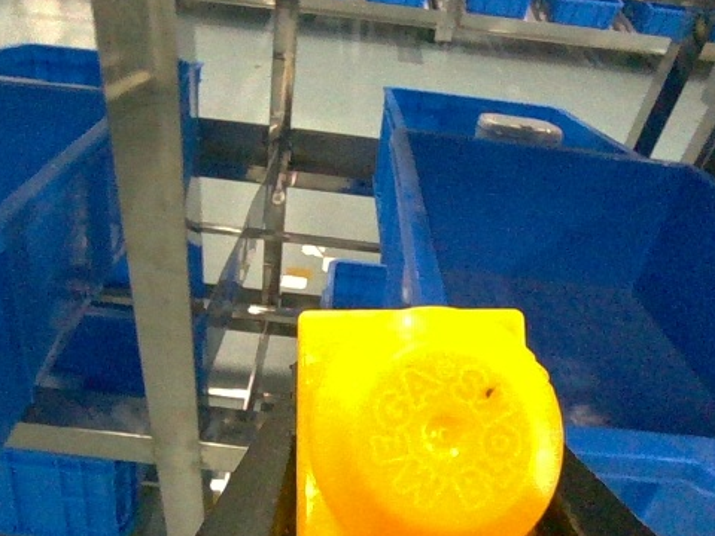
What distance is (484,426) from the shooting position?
6.6cm

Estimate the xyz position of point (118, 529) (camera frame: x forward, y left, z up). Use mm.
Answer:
(788, 322, -353)

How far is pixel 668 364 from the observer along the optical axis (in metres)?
0.647

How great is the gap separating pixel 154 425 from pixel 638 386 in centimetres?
46.8

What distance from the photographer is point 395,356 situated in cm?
6.8

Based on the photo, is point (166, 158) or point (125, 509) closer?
point (166, 158)

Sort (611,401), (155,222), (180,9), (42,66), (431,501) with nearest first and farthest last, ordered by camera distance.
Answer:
(431,501), (180,9), (155,222), (611,401), (42,66)

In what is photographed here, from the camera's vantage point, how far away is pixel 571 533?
0.065 meters

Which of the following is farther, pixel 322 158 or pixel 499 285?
pixel 322 158

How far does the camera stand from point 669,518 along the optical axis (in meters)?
0.300

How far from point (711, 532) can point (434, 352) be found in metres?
0.321

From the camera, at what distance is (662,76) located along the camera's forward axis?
1.043m

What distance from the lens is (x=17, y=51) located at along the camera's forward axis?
1.028 meters

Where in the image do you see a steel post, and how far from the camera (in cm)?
(148,210), 34.1 cm

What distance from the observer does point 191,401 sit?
0.442 m

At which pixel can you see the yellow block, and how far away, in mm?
(435, 425), 66 mm

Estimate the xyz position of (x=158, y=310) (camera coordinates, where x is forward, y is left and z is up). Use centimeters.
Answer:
(38.6, 12.9, -2.8)

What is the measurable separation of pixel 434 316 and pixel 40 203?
0.435 metres

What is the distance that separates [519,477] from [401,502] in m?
0.013
